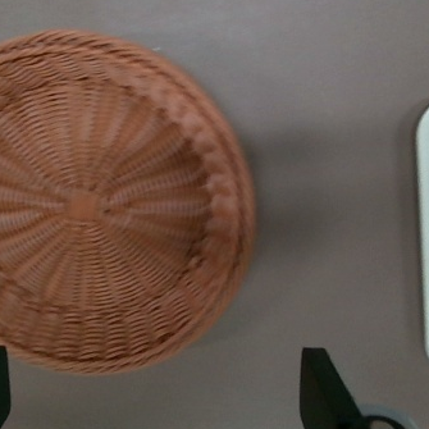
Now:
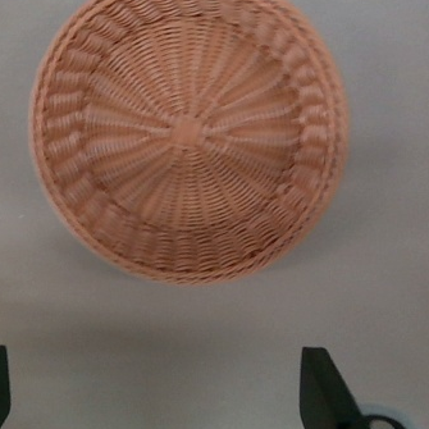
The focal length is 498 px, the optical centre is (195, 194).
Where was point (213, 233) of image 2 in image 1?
[124, 312]
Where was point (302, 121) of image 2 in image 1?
[210, 188]
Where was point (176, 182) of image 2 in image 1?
[78, 259]
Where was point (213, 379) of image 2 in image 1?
out of view
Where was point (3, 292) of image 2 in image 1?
out of view
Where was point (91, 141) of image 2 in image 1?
out of view
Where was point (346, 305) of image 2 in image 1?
[280, 380]
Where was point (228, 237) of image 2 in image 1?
[139, 317]
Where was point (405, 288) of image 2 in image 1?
[342, 360]
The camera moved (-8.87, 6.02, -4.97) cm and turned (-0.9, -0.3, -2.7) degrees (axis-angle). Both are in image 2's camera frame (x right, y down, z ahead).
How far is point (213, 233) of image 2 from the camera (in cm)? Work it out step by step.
Same point in image 1: (124, 312)
Lens distortion: small
Corrected for the turn = (124, 312) rotated by (0.9, 0.3, 2.7) degrees = (122, 300)
Parallax in x = 122 - 213 = -91 px
Pixels from centre = 122 - 195 = -73 px
Depth = (focal length × move right - pixels from centre × move ahead) / parallax = (498 × (-8.87) - (-73) × (-4.97)) / (-91) = (-4417.26 - 362.81) / (-91) = -4780.07 / (-91) = 52.5 cm
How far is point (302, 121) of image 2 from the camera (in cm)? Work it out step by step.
Same point in image 1: (210, 188)
Lens distortion: small
Corrected for the turn = (210, 188) rotated by (0.9, 0.3, 2.7) degrees = (213, 181)
Parallax in x = 213 - 302 = -89 px
Pixels from centre = 213 - 195 = 18 px
Depth = (focal length × move right - pixels from centre × move ahead) / parallax = (498 × (-8.87) - 18 × (-4.97)) / (-89) = (-4417.26 - (-89.46)) / (-89) = -4327.8 / (-89) = 48.6 cm
